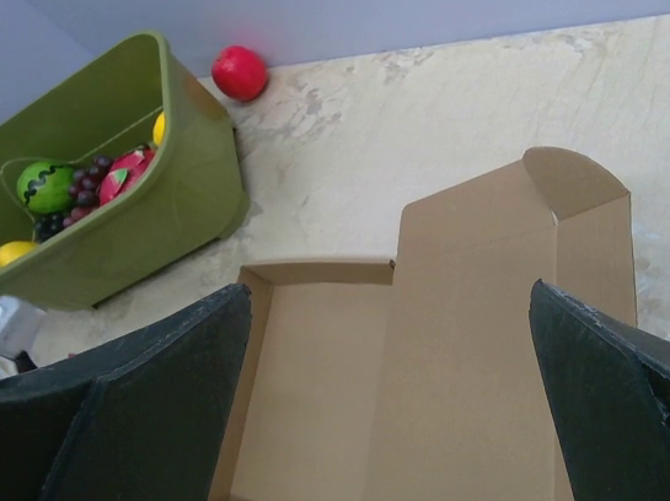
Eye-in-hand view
Operator: If I wanted my jaws lined up with the box at (408, 416), how far would I slide sideways?
Robot: It's 15 millimeters right.
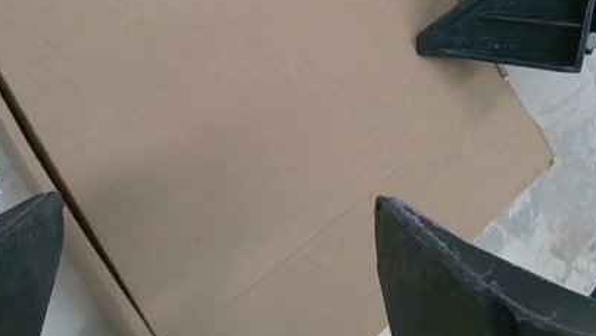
Operator: If I wanted my jaws lined up with the cardboard at (181, 44), how far would I slide sideways?
Robot: It's 20 millimeters left.
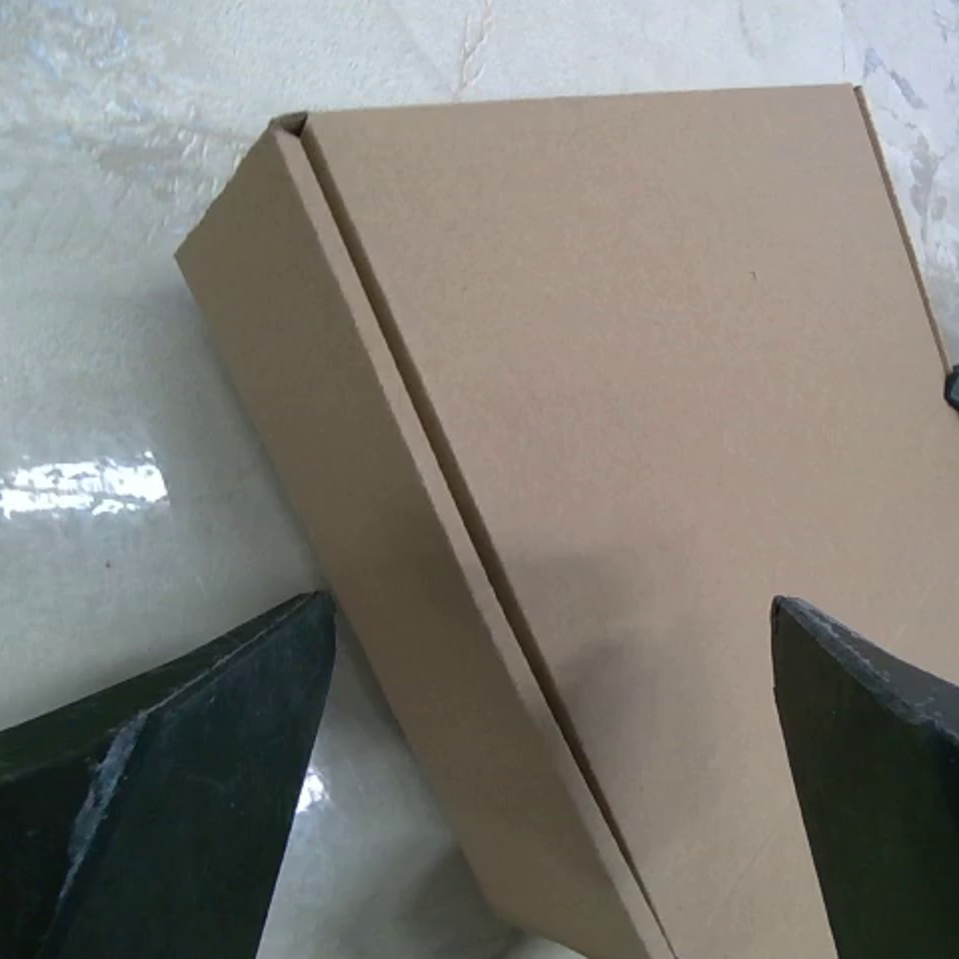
Operator: If I wanted my jaws lined up with the cardboard at (586, 368), how far would I slide sideways?
Robot: It's 7 millimeters right.
